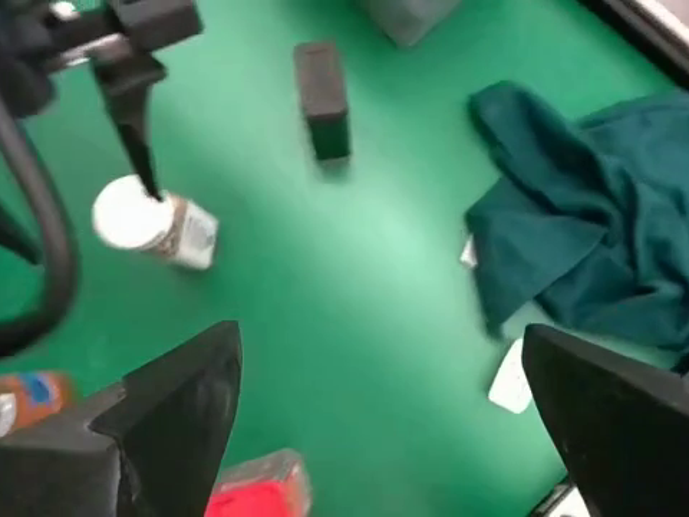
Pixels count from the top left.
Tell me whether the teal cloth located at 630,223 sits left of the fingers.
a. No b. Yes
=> a.
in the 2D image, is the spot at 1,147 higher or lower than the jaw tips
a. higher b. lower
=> a.
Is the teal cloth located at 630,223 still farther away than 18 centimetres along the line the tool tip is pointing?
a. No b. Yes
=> b.
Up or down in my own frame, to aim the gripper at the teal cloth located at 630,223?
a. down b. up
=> a.
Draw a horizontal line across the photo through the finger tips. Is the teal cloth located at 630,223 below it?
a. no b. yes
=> a.
